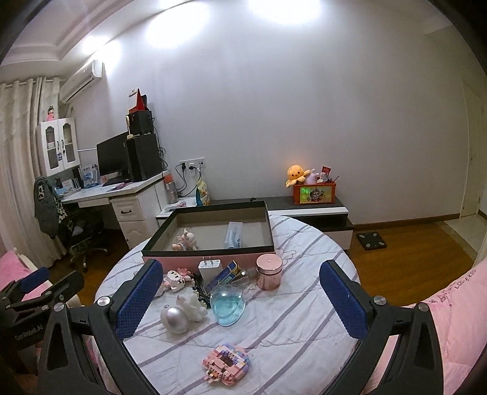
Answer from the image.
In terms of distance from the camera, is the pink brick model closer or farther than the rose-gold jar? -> closer
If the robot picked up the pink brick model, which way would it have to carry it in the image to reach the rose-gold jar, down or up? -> up
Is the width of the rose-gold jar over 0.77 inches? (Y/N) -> Y.
